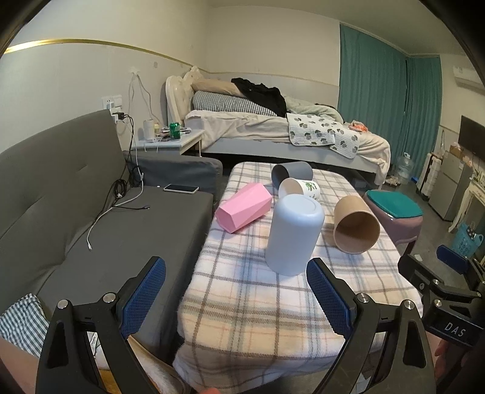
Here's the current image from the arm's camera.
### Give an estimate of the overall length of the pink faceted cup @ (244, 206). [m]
around 0.109 m

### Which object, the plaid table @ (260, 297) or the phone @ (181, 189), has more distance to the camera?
the phone

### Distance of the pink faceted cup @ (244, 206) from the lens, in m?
around 0.318 m

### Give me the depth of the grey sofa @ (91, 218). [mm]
around 609 mm

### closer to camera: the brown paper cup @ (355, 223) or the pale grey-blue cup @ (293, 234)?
the pale grey-blue cup

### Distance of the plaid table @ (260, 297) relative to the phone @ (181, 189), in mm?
around 741 mm

